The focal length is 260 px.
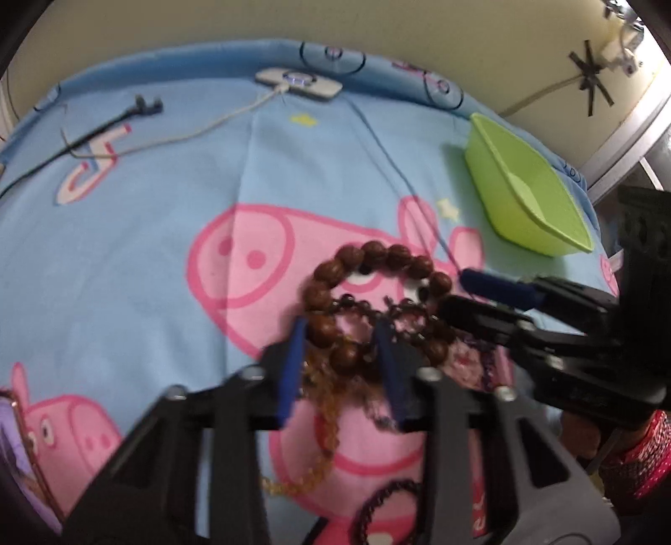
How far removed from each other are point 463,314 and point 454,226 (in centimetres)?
9.4

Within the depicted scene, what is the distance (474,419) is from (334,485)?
3.36 inches

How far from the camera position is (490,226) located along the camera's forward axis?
0.21 meters

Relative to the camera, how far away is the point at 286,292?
138 mm

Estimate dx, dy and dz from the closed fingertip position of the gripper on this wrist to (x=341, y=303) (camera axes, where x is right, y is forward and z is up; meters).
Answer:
(0.002, 0.007, 0.015)

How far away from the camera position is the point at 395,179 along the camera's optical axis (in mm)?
203

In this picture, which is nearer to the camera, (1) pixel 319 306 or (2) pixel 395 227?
(1) pixel 319 306

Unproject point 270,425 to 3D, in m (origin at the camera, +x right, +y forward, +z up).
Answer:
(-0.020, 0.065, -0.048)

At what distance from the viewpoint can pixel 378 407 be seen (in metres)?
0.12

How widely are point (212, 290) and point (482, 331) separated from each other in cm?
14.6

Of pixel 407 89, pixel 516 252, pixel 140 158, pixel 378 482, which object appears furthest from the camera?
pixel 407 89

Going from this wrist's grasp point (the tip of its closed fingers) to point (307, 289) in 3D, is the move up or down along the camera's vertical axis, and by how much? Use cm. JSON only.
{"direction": "up", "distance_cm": 2.3}

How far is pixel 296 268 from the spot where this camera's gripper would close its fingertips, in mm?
44

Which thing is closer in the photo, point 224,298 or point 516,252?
point 224,298

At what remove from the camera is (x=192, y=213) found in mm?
142

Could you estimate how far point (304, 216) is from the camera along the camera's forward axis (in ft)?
0.53

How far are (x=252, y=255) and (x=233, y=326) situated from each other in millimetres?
42

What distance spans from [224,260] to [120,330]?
0.07 metres

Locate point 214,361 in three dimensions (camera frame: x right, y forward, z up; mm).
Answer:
(-61, 111, -47)

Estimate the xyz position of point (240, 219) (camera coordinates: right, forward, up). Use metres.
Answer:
(-0.060, 0.149, 0.028)

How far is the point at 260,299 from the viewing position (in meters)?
0.13

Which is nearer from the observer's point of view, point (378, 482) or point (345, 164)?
point (378, 482)

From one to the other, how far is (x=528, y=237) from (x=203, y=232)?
262 millimetres

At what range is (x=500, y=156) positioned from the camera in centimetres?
27.2

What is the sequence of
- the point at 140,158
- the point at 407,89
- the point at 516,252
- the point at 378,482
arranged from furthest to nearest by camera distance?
the point at 407,89 > the point at 516,252 > the point at 140,158 > the point at 378,482

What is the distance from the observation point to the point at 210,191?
0.499 ft

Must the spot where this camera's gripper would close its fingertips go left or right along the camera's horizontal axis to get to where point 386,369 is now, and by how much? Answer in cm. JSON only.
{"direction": "right", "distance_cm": 1.8}
